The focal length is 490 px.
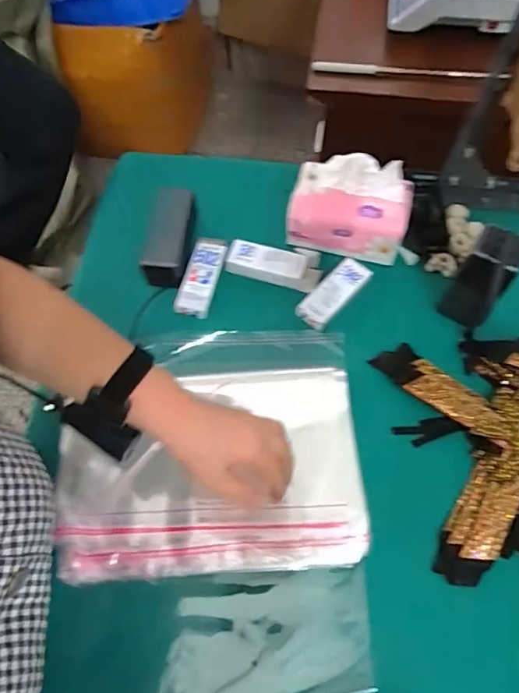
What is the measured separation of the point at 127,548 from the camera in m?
0.51

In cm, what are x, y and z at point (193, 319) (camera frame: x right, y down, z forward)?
(-8.4, -3.5, 63.4)

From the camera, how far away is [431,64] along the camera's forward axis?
0.86 metres

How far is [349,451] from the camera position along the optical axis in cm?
54.2

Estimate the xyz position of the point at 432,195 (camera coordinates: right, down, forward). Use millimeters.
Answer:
(245, -214, 696)

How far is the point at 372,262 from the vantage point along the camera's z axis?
0.66 m

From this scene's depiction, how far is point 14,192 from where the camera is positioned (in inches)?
45.39

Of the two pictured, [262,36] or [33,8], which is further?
[262,36]

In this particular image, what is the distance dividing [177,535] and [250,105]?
1.81 metres

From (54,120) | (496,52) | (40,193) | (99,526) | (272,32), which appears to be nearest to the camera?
(99,526)

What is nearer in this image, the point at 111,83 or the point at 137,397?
the point at 137,397

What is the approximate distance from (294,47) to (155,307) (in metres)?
1.51

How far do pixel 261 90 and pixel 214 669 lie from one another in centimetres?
191.7

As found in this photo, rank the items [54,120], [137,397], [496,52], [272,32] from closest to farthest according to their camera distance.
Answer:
1. [137,397]
2. [496,52]
3. [54,120]
4. [272,32]

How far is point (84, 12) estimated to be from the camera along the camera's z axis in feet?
4.42

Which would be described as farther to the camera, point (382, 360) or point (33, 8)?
point (33, 8)

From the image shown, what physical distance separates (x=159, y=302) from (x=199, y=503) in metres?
0.26

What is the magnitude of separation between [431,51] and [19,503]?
0.94 m

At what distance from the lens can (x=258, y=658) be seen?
0.48 metres

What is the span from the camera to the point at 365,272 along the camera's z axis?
635 mm

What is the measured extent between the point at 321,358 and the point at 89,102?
1.41 metres

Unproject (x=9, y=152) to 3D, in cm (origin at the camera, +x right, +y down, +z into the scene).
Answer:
(-54.6, -42.5, 108.5)

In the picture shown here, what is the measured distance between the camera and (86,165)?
1.60 m
